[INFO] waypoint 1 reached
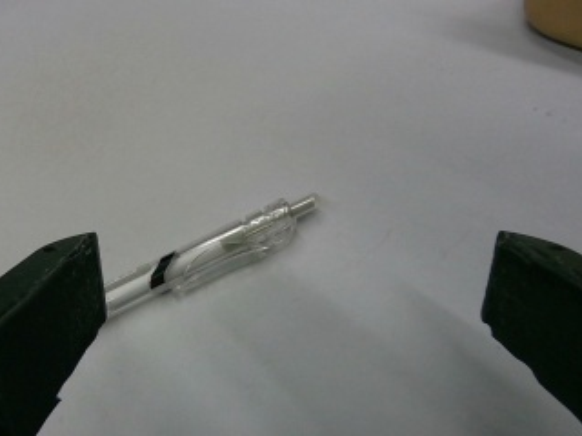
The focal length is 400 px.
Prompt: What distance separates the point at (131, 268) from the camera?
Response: 147 millimetres.

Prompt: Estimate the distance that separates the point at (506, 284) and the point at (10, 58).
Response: 307 millimetres.

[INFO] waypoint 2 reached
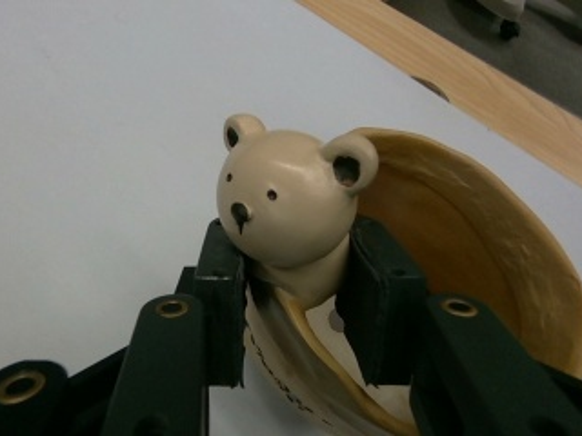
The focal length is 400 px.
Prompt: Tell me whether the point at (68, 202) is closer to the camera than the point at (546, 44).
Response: Yes.

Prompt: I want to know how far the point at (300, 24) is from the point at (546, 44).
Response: 1600 millimetres.

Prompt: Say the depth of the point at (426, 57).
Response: 332 millimetres.

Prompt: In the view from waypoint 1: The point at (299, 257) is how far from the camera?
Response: 140 millimetres.

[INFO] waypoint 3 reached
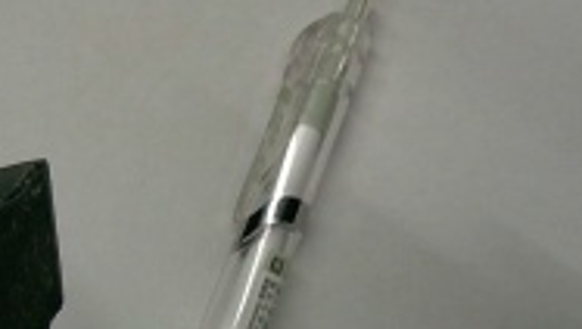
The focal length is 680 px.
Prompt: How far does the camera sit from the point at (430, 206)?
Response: 134 millimetres.

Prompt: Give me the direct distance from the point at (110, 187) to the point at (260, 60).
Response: 44 millimetres.

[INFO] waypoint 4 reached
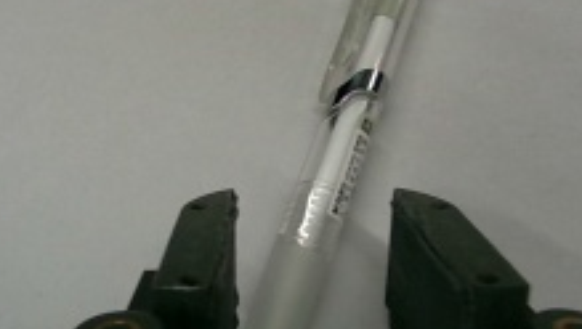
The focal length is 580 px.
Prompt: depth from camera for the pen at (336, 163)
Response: 128 millimetres.

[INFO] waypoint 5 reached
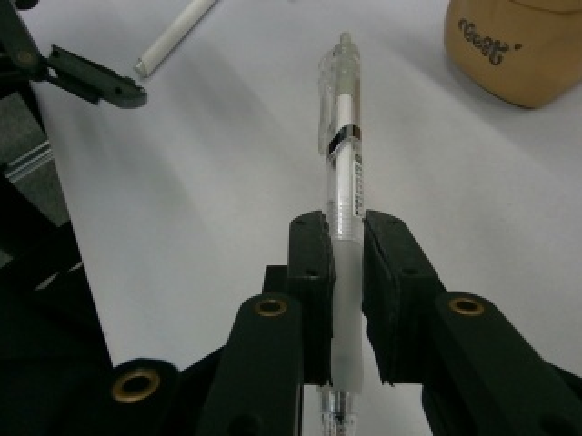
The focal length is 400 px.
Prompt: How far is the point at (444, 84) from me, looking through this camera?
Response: 227 millimetres.

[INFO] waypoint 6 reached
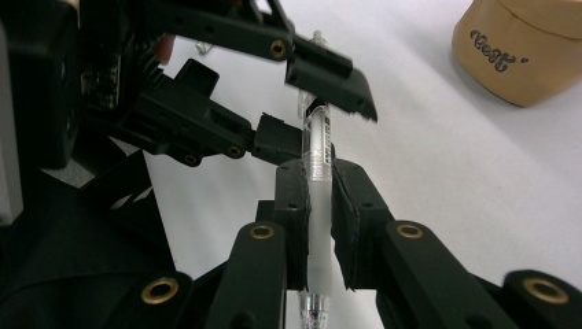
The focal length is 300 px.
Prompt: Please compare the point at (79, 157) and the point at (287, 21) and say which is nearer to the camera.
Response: The point at (287, 21).

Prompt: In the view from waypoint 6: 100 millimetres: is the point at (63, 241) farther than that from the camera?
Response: Yes.

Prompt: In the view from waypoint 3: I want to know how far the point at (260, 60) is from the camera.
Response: 154 millimetres.

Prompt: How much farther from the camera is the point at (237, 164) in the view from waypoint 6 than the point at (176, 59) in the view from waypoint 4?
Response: 77 millimetres.

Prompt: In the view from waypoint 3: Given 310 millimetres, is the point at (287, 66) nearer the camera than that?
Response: Yes.

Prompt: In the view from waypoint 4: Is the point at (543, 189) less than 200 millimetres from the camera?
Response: Yes.

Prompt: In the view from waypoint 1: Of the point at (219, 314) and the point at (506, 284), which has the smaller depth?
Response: The point at (506, 284).

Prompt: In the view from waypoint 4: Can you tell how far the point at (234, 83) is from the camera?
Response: 141 millimetres.

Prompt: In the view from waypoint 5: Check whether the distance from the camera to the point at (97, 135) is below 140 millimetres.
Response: No.

